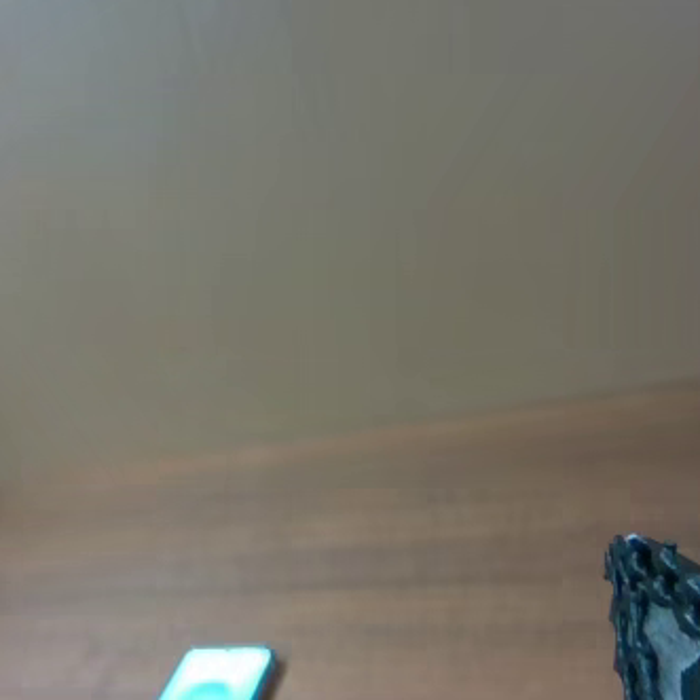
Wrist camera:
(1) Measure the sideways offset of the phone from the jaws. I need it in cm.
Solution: left: 4.0 centimeters
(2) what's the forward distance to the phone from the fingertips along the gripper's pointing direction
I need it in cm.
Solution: 22.3 centimeters
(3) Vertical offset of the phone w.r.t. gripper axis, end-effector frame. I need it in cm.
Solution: down: 30.6 centimeters
